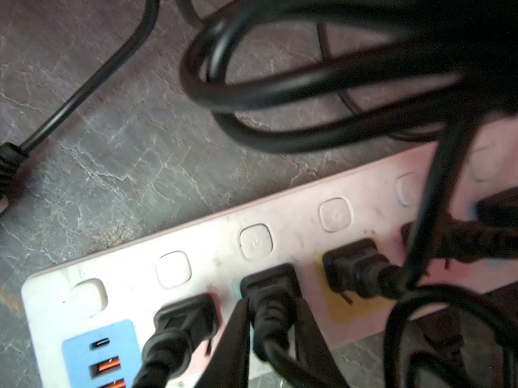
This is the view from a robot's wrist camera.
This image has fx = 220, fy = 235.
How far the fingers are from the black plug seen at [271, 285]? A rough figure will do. Distance is 1 cm.
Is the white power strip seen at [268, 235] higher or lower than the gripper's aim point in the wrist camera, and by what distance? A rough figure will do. You need 2 cm up.
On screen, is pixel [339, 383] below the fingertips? Yes.
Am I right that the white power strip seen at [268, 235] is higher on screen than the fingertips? Yes.
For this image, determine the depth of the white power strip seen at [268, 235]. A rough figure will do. Depth: 11 cm.
